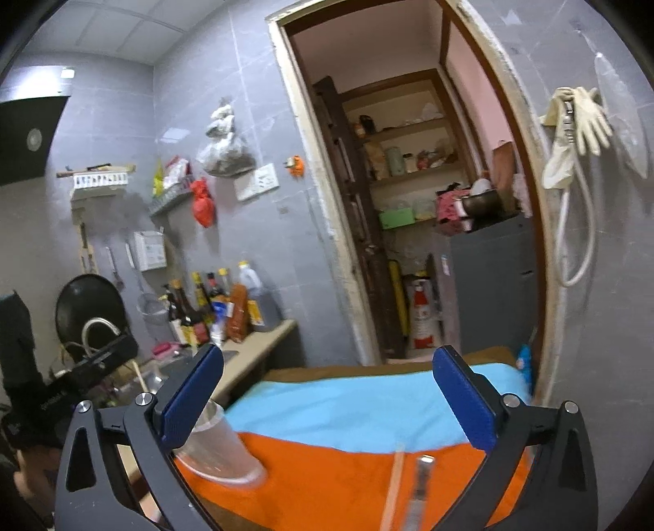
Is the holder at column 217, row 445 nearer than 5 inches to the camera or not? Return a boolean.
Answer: False
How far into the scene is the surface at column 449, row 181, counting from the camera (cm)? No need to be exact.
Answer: 174 centimetres.
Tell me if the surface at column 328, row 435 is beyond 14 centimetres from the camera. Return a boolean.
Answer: True
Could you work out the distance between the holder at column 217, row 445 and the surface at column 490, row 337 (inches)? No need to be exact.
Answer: 49 inches.
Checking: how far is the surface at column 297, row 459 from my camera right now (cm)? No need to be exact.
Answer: 29 centimetres.
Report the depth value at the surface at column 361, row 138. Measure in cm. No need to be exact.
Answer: 179 centimetres.
